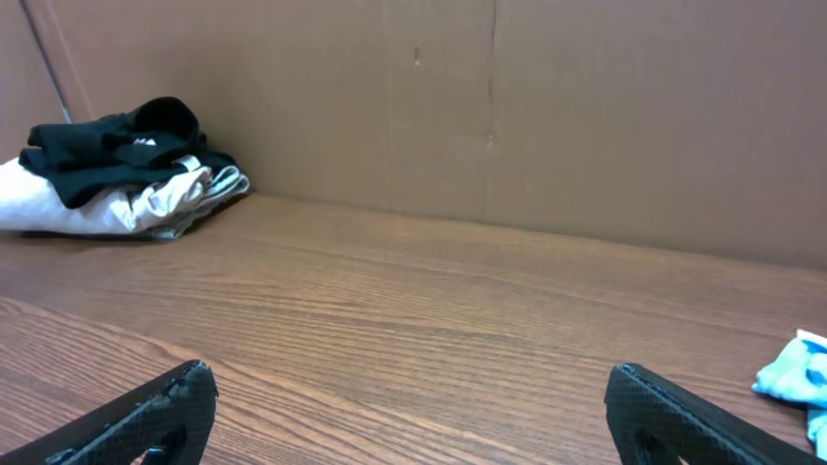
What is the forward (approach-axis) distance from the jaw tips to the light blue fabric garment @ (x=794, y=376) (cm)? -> 17.4 cm.
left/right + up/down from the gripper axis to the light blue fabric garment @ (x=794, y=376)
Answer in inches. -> 11.6 in right; 6.4 in down.
